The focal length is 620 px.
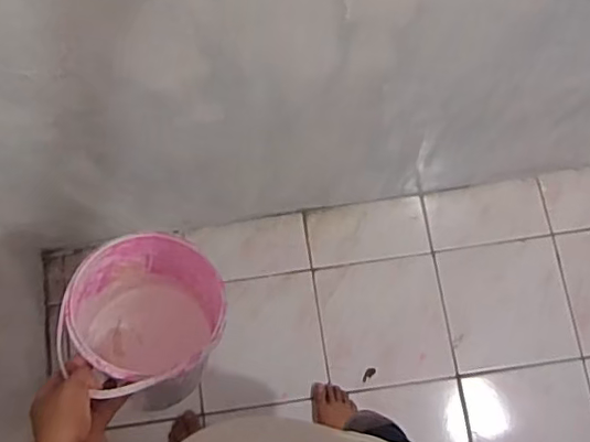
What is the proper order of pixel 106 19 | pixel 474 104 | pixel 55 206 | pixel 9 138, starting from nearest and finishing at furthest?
pixel 106 19 → pixel 9 138 → pixel 474 104 → pixel 55 206

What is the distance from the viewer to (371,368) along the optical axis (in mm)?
1457

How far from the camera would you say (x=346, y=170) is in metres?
1.232

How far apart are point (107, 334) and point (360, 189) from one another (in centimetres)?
68.8

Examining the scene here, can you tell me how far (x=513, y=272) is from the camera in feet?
5.014

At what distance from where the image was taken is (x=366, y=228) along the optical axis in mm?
1527

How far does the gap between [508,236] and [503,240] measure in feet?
0.055

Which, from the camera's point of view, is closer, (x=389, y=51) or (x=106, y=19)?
(x=106, y=19)

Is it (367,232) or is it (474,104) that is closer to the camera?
(474,104)

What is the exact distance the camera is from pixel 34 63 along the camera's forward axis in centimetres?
67.9

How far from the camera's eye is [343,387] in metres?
1.455

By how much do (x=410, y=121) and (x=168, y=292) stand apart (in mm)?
498

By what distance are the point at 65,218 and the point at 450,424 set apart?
97.4 centimetres

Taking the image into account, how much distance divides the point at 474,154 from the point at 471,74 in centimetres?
41.0

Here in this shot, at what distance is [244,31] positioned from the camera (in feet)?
2.292

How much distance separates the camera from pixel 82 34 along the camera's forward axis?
0.645 meters

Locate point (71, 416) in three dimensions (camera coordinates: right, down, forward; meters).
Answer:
(-0.208, 0.181, 0.567)

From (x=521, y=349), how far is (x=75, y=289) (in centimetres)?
113.3

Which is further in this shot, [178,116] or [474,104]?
[474,104]

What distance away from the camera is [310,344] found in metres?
1.478

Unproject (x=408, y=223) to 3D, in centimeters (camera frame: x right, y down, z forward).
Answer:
(27.8, 0.6, 152.2)

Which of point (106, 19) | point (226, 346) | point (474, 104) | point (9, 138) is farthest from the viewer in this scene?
point (226, 346)

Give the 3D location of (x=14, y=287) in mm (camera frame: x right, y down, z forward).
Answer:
(-589, 139, 1283)
